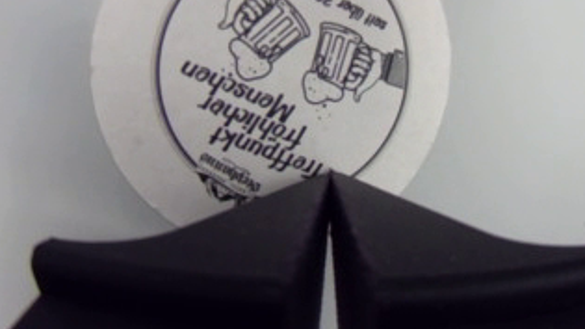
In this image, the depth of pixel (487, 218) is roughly 0.15 m.
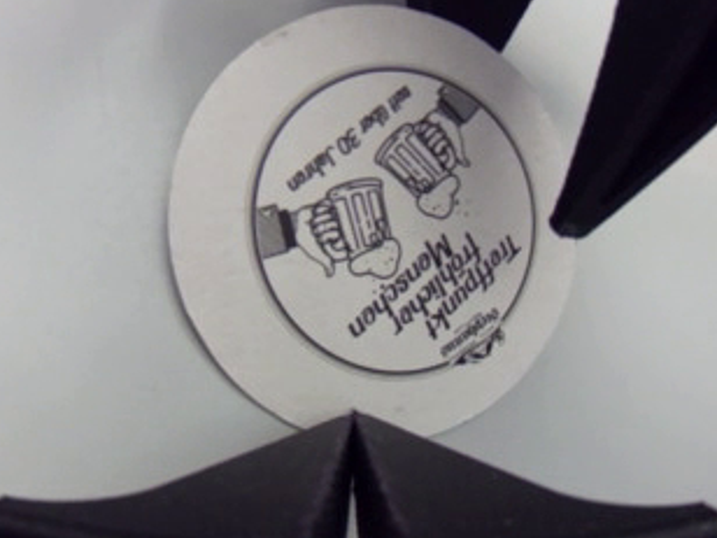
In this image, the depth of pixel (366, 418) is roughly 0.12 m.
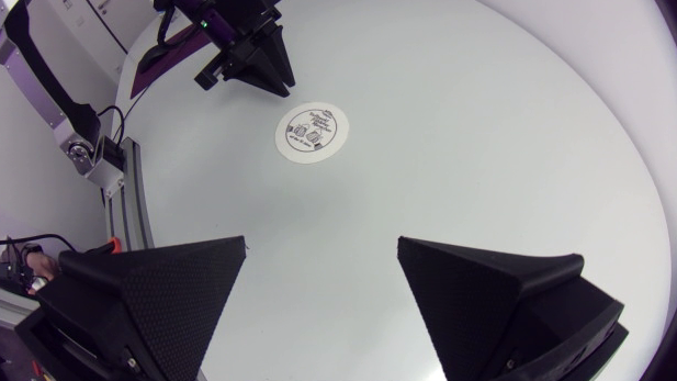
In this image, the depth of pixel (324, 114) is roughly 0.34 m.
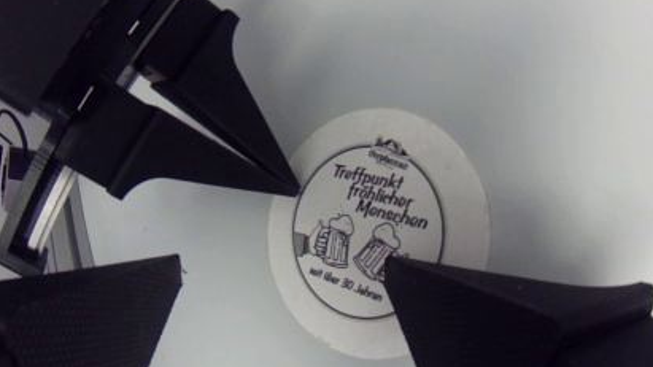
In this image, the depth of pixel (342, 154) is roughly 0.15 m.
